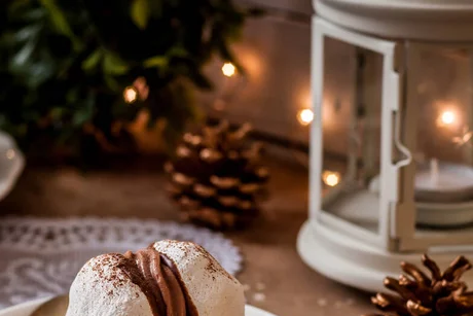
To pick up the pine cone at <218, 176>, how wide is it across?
From the image, the width of the pine cone at <218, 176> is estimated at 2.4 in.

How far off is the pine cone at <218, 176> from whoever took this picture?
The image puts the pine cone at <218, 176> at a depth of 35.7 in.

